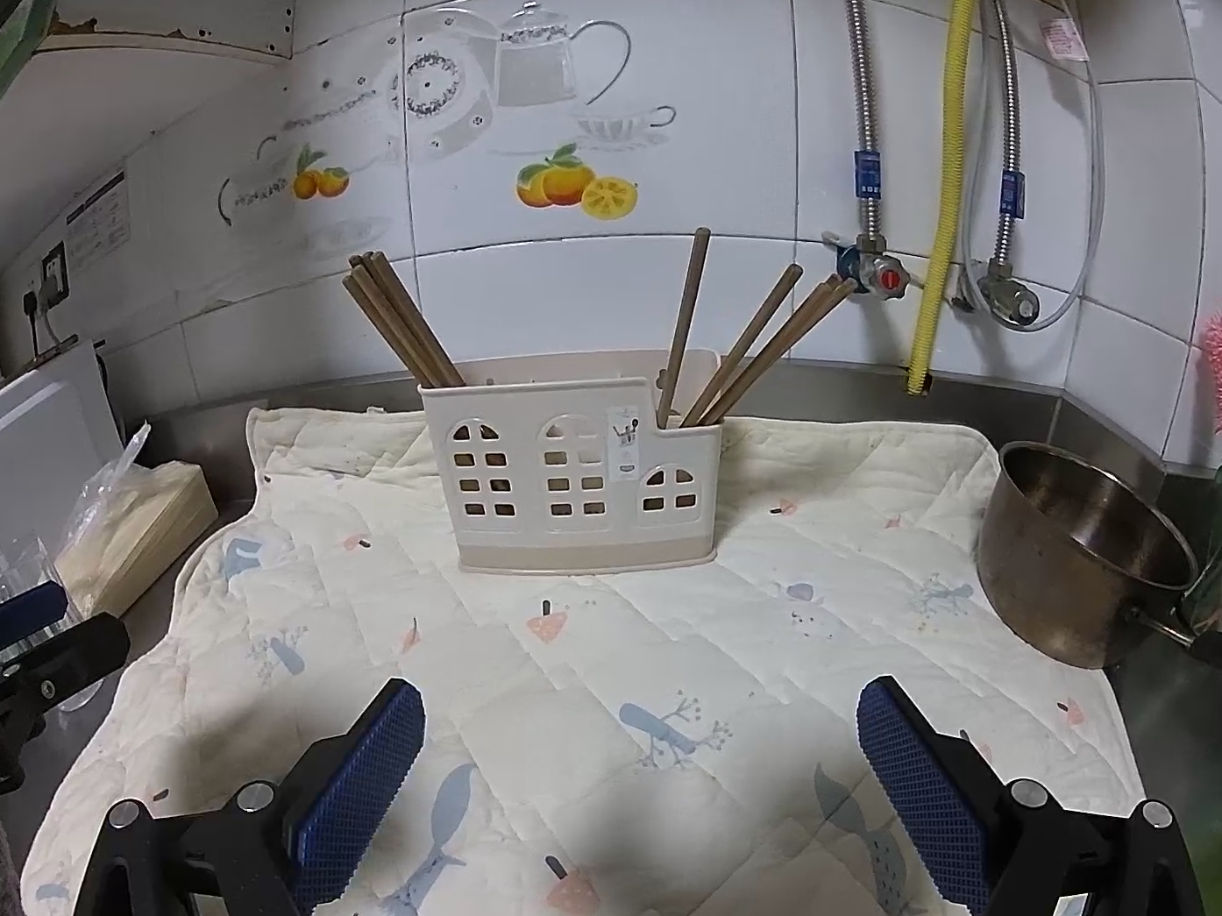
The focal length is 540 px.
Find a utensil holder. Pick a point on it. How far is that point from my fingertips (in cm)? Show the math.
Where the fingertips would meet: pixel (641, 681), depth ~ 12.9 cm
Utensil holder: pixel (557, 468), depth ~ 34.3 cm
Forward = object depth - fingertip depth = 34.3 - 12.9 = 21.4 cm
Right of the fingertips ~ -5.2 cm
Down from the fingertips ~ -7.7 cm
Straight-line distance = sqrt(forward**2 + right**2 + down**2) = sqrt(21.4**2 + (-5.2)**2 + (-7.7)**2) = 23.3 cm
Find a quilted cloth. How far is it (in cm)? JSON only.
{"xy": [640, 851], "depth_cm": 21.4}
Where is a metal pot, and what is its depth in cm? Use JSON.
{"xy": [1083, 566], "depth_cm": 24.3}
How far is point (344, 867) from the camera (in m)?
0.07
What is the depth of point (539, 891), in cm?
19.6
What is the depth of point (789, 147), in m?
0.35
